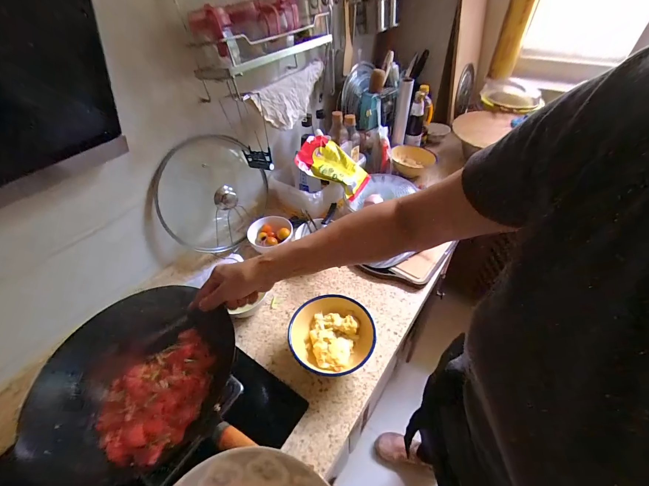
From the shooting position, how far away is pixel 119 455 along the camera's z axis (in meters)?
0.422

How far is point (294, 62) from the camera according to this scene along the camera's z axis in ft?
2.647

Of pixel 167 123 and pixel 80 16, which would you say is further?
pixel 167 123

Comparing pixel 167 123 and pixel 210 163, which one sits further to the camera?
pixel 210 163

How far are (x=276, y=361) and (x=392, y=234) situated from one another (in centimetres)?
39.2

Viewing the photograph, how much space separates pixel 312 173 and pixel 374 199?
198 millimetres

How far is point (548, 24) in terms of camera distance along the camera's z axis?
118.2 cm

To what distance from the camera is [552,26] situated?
1183 mm

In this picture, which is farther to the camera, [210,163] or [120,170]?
[210,163]

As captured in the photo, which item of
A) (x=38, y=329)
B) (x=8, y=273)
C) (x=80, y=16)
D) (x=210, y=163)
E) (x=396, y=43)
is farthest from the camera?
(x=396, y=43)

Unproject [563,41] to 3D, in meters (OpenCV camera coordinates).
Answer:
(0.985, -0.831, 1.205)

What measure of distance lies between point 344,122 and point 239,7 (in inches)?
16.44

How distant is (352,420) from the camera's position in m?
0.536

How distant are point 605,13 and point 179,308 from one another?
72.07 inches

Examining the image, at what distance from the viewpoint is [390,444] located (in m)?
1.084

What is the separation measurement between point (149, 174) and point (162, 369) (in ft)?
1.277

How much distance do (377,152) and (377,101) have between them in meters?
0.178

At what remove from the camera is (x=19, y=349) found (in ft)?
1.914

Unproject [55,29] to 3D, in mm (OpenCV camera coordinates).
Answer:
(-327, -260, 356)

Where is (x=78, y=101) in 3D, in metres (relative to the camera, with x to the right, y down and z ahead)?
(-0.369, -0.212, 0.438)

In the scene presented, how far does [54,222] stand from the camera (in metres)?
0.558

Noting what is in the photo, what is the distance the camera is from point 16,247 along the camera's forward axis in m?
0.536

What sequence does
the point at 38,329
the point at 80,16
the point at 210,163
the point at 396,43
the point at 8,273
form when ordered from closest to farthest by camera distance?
the point at 80,16 < the point at 8,273 < the point at 38,329 < the point at 210,163 < the point at 396,43
